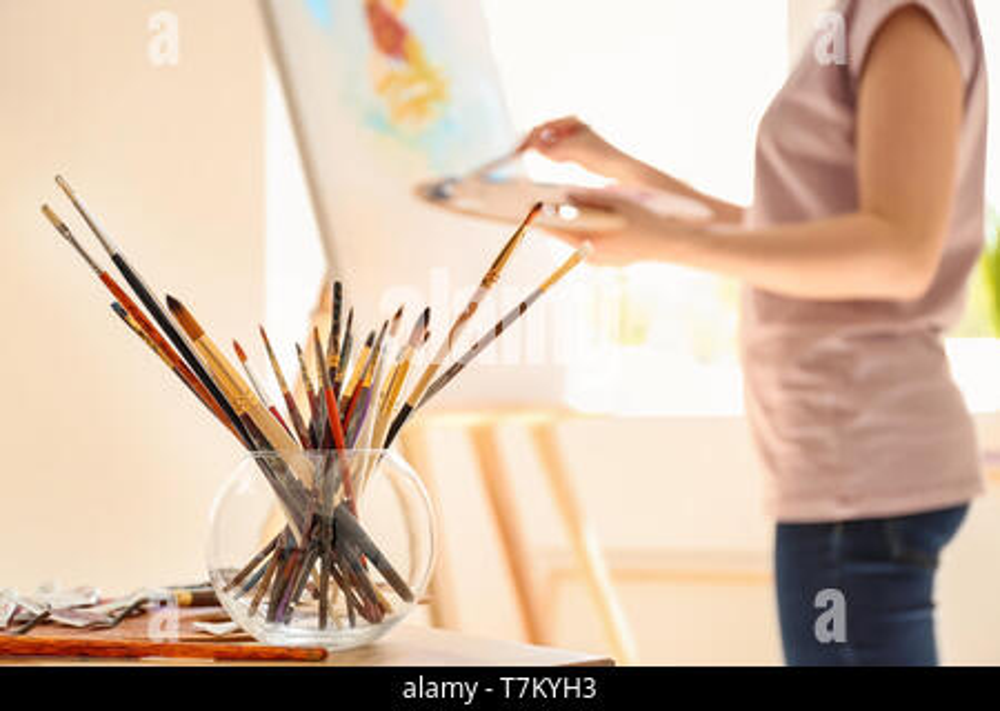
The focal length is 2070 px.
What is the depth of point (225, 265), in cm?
354.5
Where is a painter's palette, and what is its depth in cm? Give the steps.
Pixel: (550, 194)
Endpoints: (416, 192), (710, 214)
Span in pixels = √((710 − 416)² + (214 − 192)²) = 295 px
Physical span ≈ 35.5 cm
Depth = focal length × physical span / span in pixels = 2070 × 35.5 / 295 = 249.1 cm
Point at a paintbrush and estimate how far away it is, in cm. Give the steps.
Pixel: (156, 309)
Endpoints: (56, 176), (250, 445)
Span in pixels = √((250 − 56)² + (445 − 176)²) = 332 px
Physical span ≈ 22.1 cm
Depth = focal length × physical span / span in pixels = 2070 × 22.1 / 332 = 137.8 cm
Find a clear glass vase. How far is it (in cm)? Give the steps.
Pixel: (321, 545)
Endpoints: (210, 561), (434, 532)
Span in pixels = √((434 − 210)² + (561 − 532)²) = 226 px
Physical span ≈ 15.3 cm
Depth = focal length × physical span / span in pixels = 2070 × 15.3 / 226 = 140.1 cm
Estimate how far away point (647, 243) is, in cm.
206.8
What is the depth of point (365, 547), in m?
1.390
